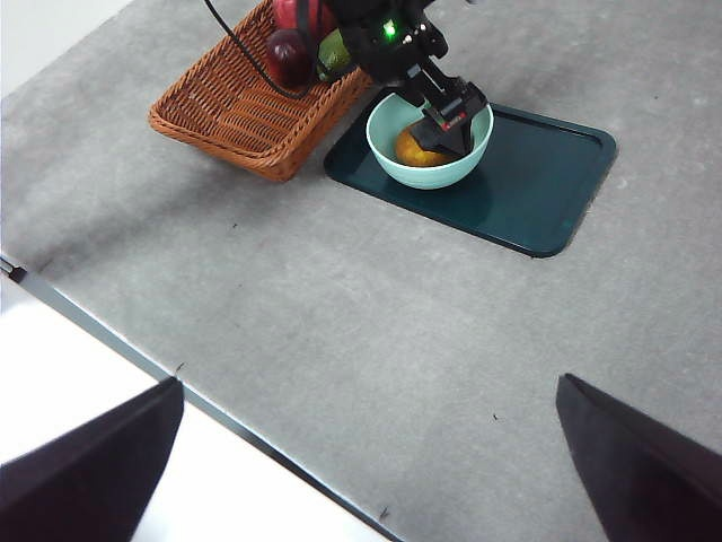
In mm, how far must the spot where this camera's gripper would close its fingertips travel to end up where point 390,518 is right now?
278

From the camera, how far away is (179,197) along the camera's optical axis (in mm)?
566

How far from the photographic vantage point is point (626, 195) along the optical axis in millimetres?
478

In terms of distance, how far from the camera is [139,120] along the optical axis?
654 millimetres

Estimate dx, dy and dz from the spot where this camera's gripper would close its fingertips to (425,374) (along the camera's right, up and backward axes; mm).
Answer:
(44, -56, -289)

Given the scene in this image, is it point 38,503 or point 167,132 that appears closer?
point 38,503

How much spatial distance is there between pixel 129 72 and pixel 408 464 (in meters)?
0.653

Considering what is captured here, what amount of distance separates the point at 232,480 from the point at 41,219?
395 mm

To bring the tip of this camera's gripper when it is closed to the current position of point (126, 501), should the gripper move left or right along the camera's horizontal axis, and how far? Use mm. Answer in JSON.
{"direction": "left", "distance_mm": 49}

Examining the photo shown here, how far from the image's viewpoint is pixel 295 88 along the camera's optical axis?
0.620 metres

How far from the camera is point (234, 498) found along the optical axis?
1.258ft

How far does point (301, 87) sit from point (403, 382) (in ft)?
1.284

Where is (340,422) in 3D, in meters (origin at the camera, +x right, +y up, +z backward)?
(-0.024, -0.121, -0.401)

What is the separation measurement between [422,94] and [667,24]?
379mm

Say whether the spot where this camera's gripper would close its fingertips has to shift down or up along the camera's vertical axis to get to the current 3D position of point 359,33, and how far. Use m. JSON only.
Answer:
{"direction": "up", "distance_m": 0.212}

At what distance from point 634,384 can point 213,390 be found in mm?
335

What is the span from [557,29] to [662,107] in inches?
6.88

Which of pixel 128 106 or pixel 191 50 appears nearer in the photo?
pixel 128 106

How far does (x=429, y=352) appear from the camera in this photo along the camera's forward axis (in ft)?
1.384

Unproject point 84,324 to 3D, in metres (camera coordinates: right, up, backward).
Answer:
(-0.277, -0.054, -0.495)

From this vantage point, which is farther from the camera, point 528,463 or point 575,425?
point 528,463

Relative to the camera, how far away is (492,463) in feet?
1.208

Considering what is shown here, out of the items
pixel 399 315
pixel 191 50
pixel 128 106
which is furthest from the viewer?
pixel 191 50

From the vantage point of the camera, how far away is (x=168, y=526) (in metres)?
0.380

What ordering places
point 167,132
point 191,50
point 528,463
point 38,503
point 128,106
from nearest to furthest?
1. point 38,503
2. point 528,463
3. point 167,132
4. point 128,106
5. point 191,50

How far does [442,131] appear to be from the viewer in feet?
1.501

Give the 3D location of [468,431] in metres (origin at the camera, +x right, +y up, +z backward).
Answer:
(0.074, -0.122, -0.383)
